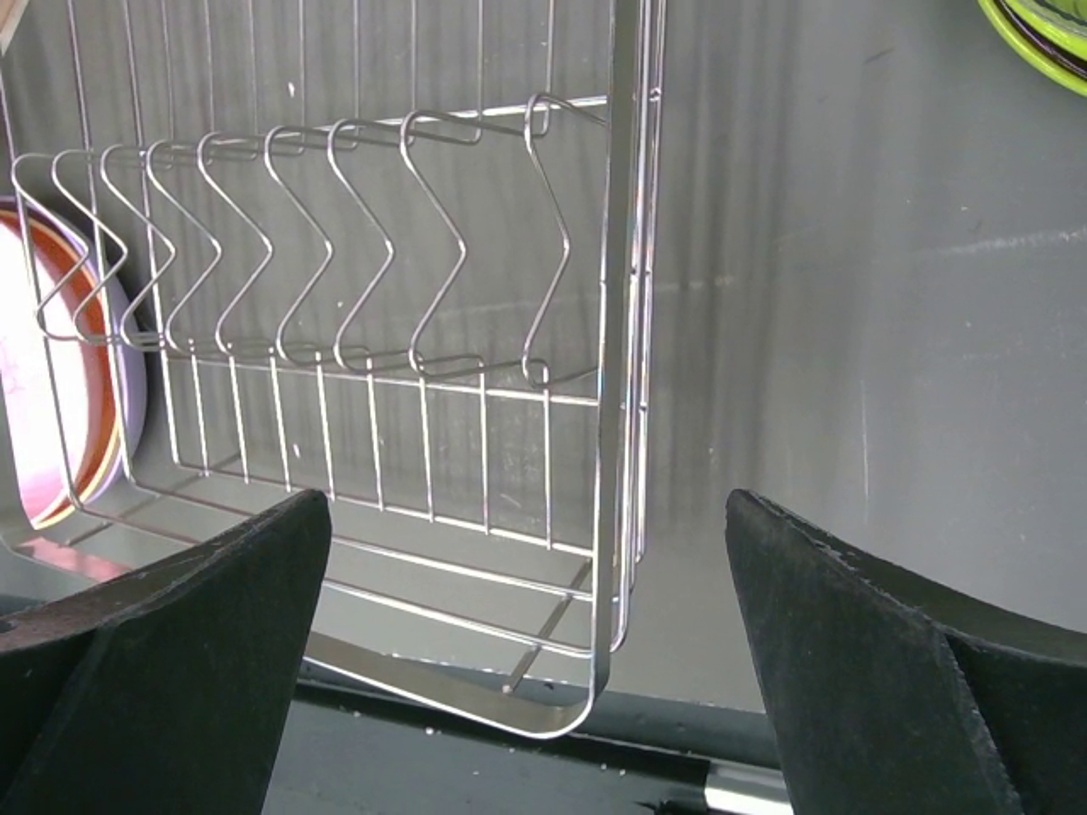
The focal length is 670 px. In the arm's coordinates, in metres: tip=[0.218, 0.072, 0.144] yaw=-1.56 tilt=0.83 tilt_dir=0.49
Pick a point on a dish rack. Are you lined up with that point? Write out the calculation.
Dish rack: at (371, 221)
Where the gripper would land if it went straight down: (683, 416)
Offset right in the picture ≈ -0.152 m
Offset up in the picture ≈ 0.084 m
Picture right, in the arm's axes = (cos(yaw), sin(yaw)) = (cos(-1.56), sin(-1.56)) = (0.011, -1.000)
Picture up, in the arm's axes = (-sin(yaw), cos(yaw)) = (1.000, 0.011)
Move = offset right * picture right + offset up * picture up = -0.152 * (0.011, -1.000) + 0.084 * (1.000, 0.011) = (0.082, 0.153) m
Target = tip + move = (0.218, 0.072) + (0.082, 0.153) = (0.300, 0.225) m
Length of the move = sqrt(0.082^2 + 0.153^2) = 0.174 m
Lined up (within 0.02 m)? 0.174 >= 0.02, so no
